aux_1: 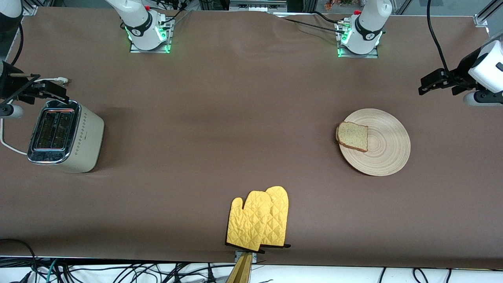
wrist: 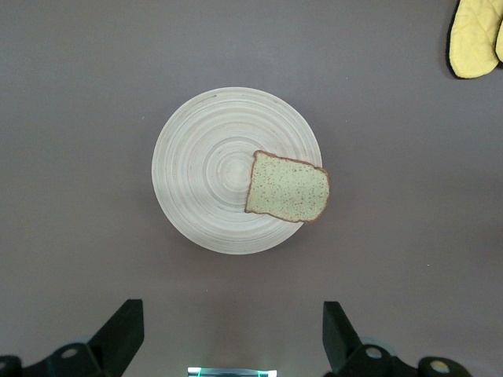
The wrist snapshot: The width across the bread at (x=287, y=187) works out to 140mm.
